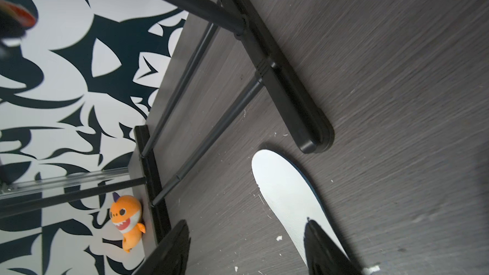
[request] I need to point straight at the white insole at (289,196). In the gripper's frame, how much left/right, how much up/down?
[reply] 0.053 meters to the right, 0.107 meters down
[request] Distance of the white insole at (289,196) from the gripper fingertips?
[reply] 0.170 meters
